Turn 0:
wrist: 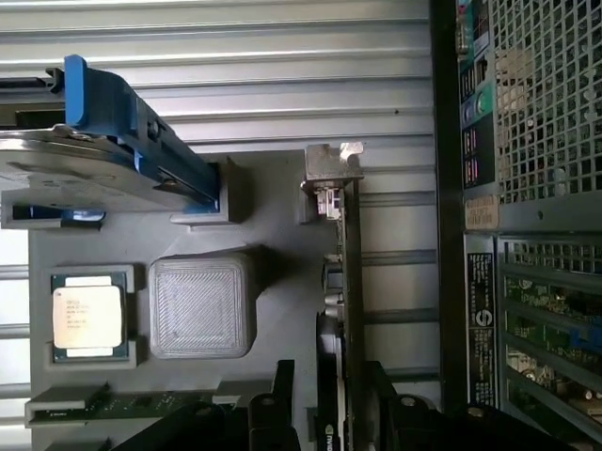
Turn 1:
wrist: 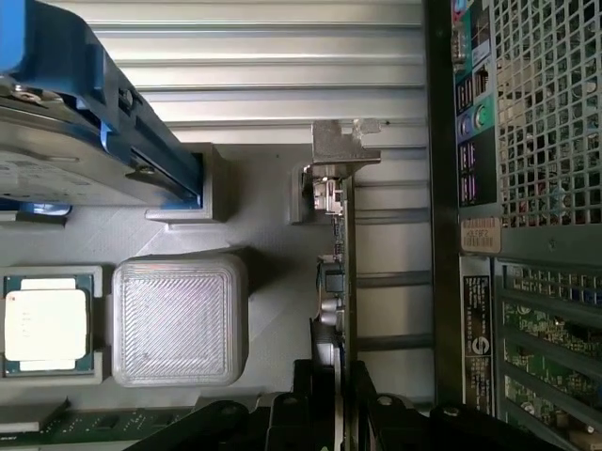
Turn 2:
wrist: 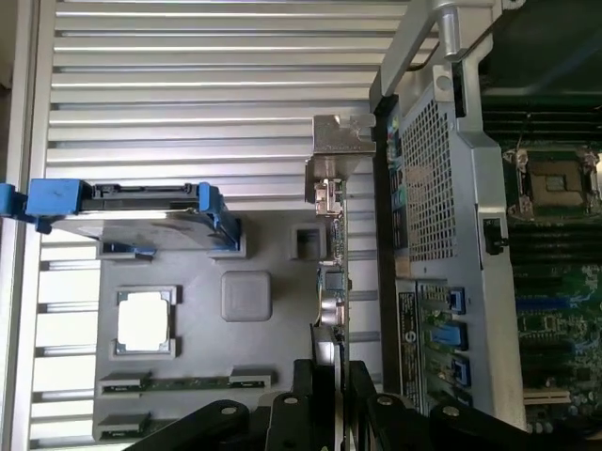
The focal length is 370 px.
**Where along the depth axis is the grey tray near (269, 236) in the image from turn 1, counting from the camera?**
about 22.1 cm

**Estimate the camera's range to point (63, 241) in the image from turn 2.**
about 35.0 cm

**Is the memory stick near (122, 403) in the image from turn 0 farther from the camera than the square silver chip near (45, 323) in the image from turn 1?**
yes

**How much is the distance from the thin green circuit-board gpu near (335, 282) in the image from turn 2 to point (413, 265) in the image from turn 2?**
about 18.7 cm

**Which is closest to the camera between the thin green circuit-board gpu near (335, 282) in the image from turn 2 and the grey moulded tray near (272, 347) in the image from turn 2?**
the thin green circuit-board gpu

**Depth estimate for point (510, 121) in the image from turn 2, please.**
about 37.0 cm

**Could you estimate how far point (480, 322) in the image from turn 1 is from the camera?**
about 20.8 cm

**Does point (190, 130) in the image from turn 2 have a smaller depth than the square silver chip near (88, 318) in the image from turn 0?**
no

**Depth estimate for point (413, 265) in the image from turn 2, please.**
about 30.1 cm

